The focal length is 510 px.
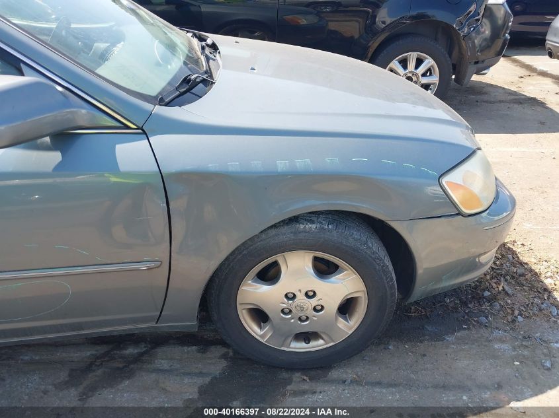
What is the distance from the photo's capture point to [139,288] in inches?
75.9

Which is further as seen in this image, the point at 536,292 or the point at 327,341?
the point at 536,292

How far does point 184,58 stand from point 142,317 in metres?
1.18

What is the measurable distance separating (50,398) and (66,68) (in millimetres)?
1367

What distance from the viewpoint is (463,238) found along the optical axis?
2.08 m

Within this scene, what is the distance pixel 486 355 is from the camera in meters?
2.38

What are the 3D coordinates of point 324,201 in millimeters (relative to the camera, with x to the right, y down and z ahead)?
(166, -29, 1872)

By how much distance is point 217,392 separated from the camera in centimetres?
218

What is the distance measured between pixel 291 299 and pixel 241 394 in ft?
1.60

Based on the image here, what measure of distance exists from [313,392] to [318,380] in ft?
0.24

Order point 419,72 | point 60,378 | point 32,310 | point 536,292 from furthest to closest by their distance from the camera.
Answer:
point 419,72 → point 536,292 → point 60,378 → point 32,310

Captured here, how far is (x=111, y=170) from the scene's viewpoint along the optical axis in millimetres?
1703

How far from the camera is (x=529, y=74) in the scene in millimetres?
6684

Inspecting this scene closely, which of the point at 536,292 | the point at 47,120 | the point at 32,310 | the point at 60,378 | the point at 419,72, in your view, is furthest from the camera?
the point at 419,72

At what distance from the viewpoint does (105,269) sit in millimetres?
1848

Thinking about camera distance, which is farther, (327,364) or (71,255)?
(327,364)

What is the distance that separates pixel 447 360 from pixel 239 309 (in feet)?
3.37

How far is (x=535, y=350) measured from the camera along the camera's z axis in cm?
240

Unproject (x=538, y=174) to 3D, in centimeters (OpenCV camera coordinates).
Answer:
(200, -27, 391)

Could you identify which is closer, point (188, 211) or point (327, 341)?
point (188, 211)

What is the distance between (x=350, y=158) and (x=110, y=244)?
0.92 metres

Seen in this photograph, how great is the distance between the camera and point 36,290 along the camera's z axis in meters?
1.85

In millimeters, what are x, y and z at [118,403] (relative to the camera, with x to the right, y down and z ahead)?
(-672, 816, 2123)
